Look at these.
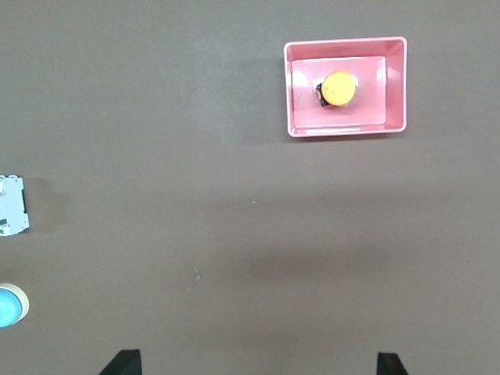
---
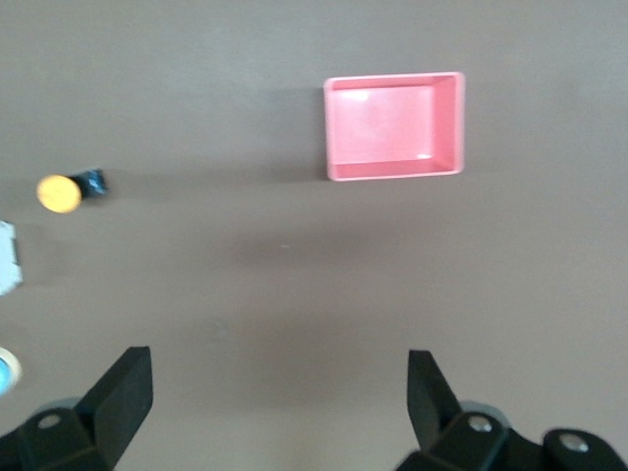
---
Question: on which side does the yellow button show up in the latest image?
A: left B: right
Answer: A: left

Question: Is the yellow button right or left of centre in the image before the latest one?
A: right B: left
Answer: A: right

